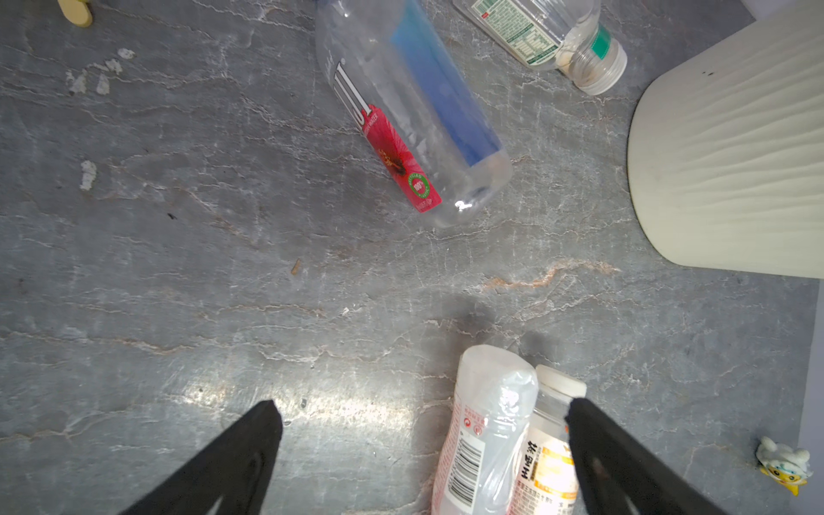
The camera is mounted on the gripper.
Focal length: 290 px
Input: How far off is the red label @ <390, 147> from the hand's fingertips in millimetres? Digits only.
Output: 137
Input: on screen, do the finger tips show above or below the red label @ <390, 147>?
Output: below
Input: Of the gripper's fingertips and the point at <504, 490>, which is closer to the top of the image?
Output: the gripper's fingertips
